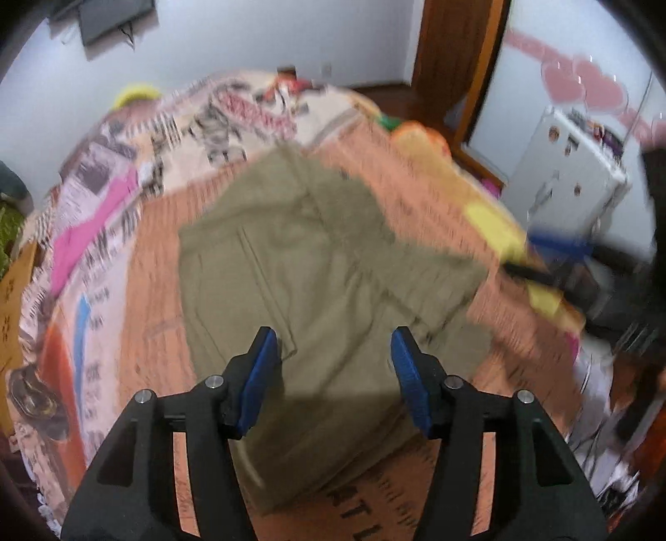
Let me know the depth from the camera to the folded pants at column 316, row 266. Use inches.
6.6
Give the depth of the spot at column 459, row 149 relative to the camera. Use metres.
1.202
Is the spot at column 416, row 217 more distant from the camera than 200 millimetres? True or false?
true
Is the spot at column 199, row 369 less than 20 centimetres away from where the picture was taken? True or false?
true
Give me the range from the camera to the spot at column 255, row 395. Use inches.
3.1
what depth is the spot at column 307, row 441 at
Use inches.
4.1
